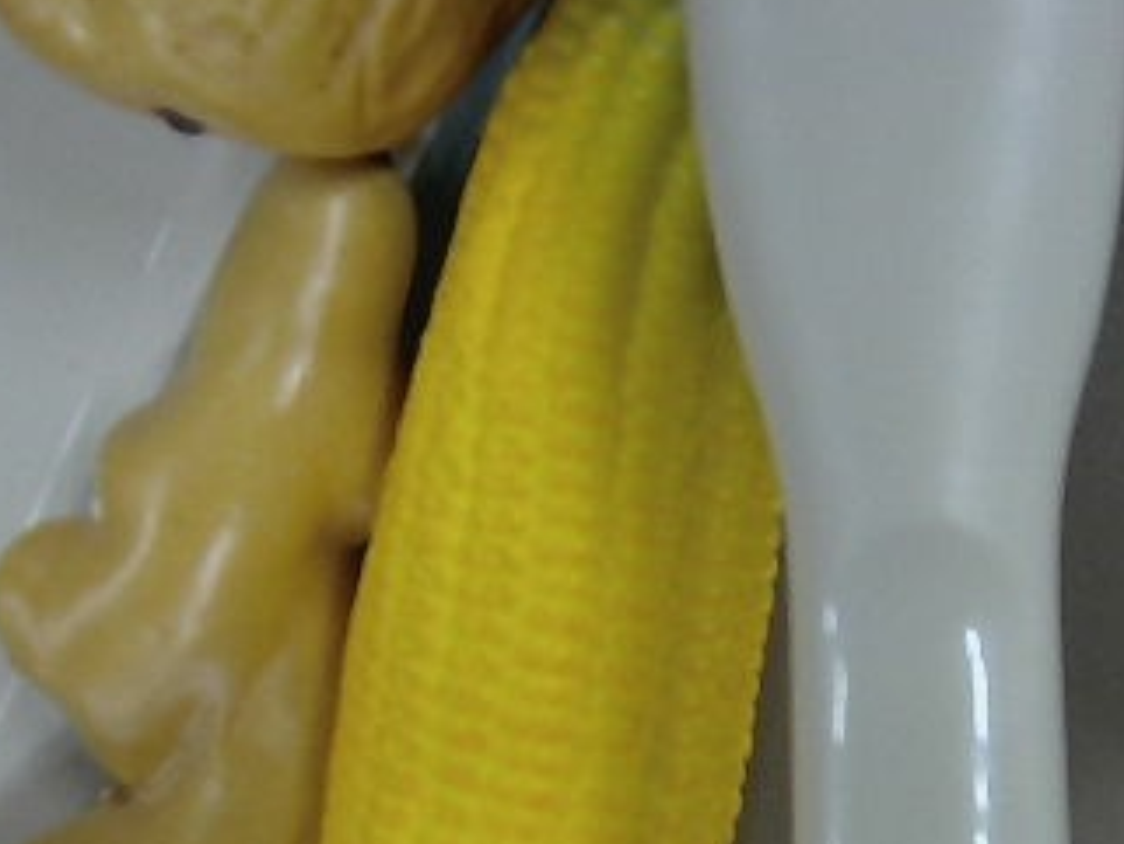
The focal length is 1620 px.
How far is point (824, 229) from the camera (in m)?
0.129
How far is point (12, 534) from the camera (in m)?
0.223
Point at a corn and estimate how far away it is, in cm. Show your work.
Pixel: (565, 590)
Edge pixels: (369, 557), (764, 619)
Size in the image = sqrt((764 - 369)^2 + (619 - 557)^2) = 400 px
Real size: about 4.6 cm
Distance = focal length * real size / size in the image = 1620 * 4.6 / 400 = 18.6 cm
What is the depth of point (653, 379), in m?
0.173
